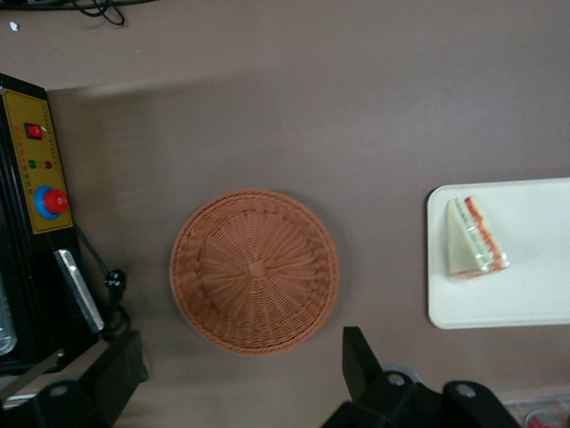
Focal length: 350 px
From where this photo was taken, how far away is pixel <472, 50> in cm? I'd estimate 59.3 centimeters.
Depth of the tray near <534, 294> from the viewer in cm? It's 63.0 centimeters away.
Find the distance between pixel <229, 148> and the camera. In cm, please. I'd estimate 63.1 centimeters.
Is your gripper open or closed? My gripper is open, with its jaws spread wide apart.
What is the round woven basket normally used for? It is normally used for holding or serving things such as bread or fruit.
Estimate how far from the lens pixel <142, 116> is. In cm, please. Close to 63.2 centimeters.
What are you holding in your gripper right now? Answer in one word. Nothing
